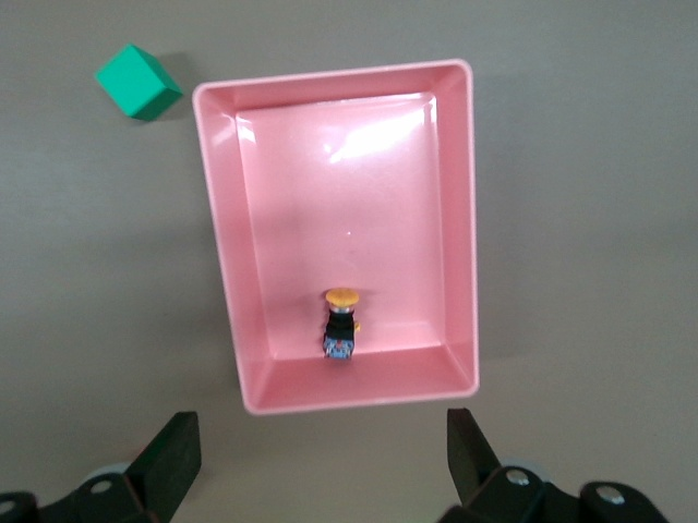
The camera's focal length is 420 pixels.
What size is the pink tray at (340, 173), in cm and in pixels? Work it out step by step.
Physical size: about 32.6 cm
Opposite edges: (330, 72), (361, 404)
Size in pixels = sqrt((361 - 330)^2 + (404 - 72)^2) = 333 px
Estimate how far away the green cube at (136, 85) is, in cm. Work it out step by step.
Physical size: about 6.0 cm
Opposite edges: (117, 103), (160, 64)
Size in pixels = sqrt((160 - 117)^2 + (103 - 64)^2) = 58 px
Depth = focal length * physical size / size in pixels = 420 * 6.0 / 58 = 43.4 cm
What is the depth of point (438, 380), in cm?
45.9
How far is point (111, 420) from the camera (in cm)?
54.7
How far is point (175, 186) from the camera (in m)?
0.47
